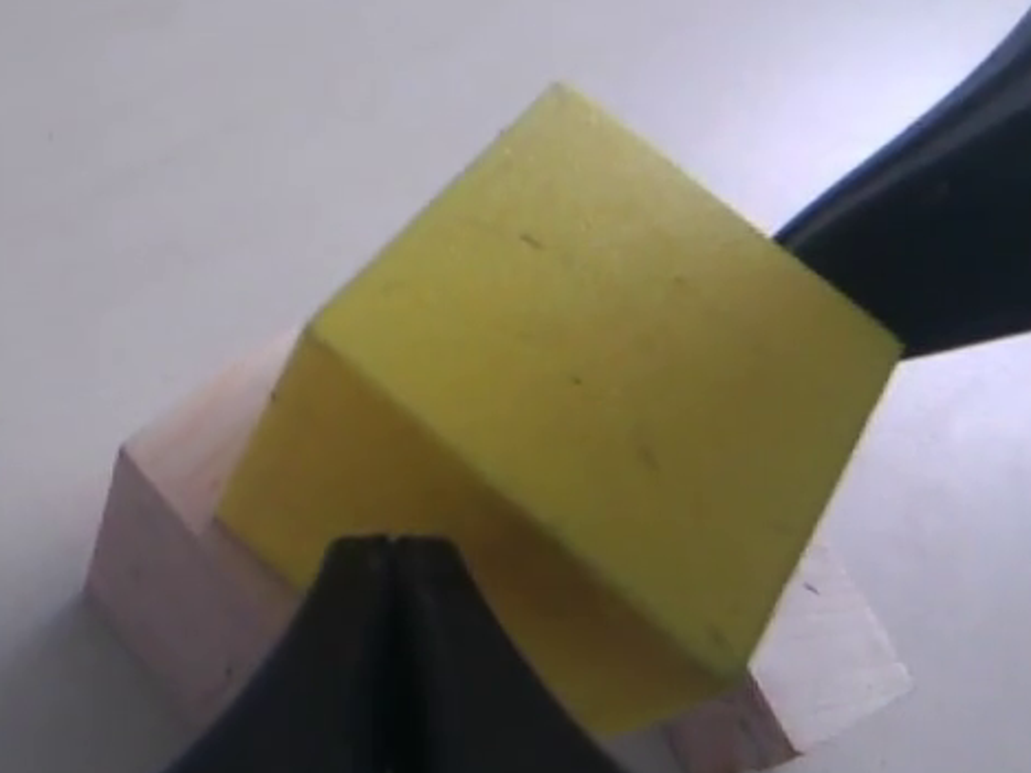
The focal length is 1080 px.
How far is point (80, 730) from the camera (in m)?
0.219
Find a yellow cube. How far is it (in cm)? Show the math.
Location: (582, 379)
Opposite edges: (341, 290), (812, 526)
Apparent size = √((812 − 341)² + (526 − 290)²) = 527 px
Physical size ≈ 5.9 cm
Depth = focal length × physical size ÷ apparent size = 1080 × 5.9 ÷ 527 = 12.1 cm
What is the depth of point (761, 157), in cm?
38.0
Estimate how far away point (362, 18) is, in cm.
35.0
